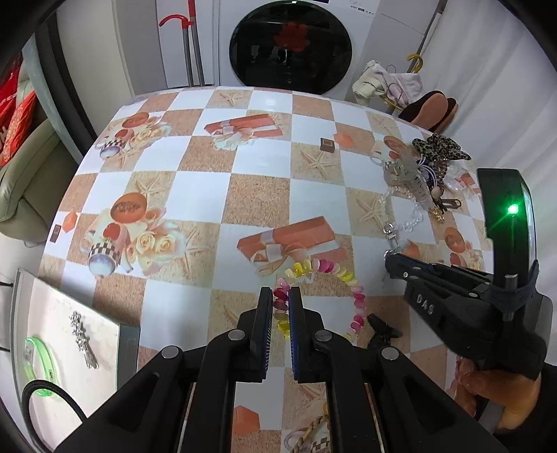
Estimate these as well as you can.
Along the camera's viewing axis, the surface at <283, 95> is 298mm out.
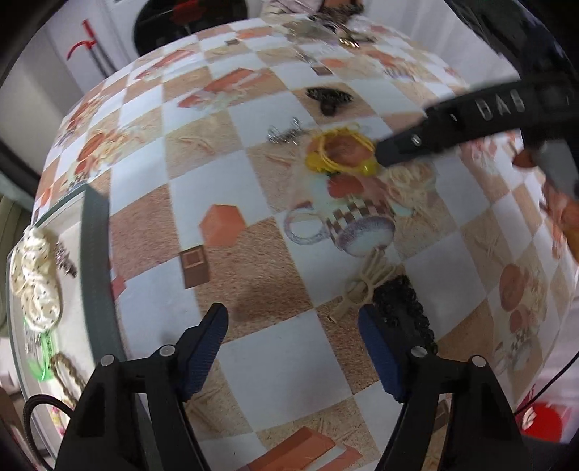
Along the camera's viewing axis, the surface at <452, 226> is 152mm out.
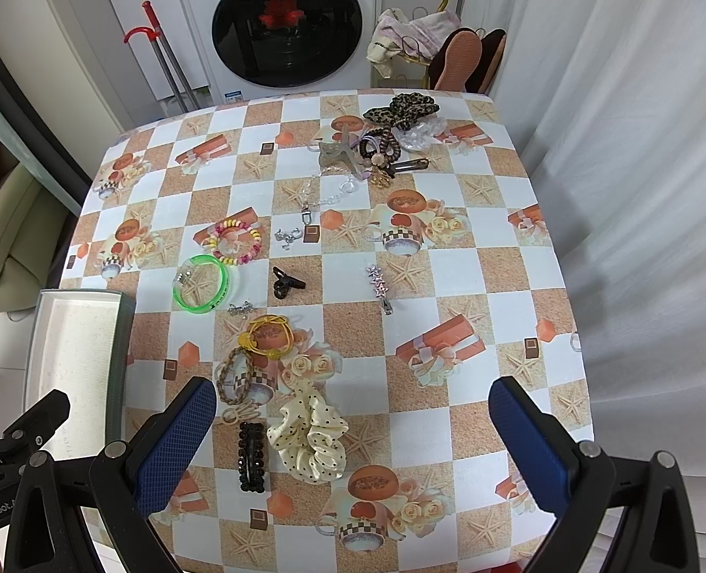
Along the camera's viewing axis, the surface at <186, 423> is 86mm out.
